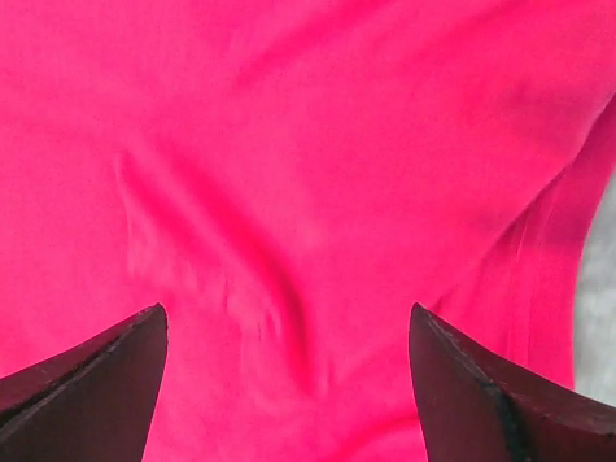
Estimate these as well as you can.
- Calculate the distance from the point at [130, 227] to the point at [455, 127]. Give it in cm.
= 16.3
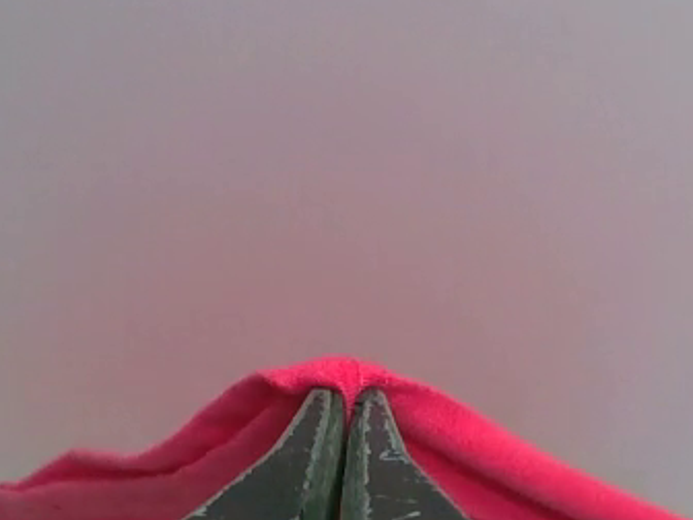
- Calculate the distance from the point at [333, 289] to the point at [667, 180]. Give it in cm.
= 20.2
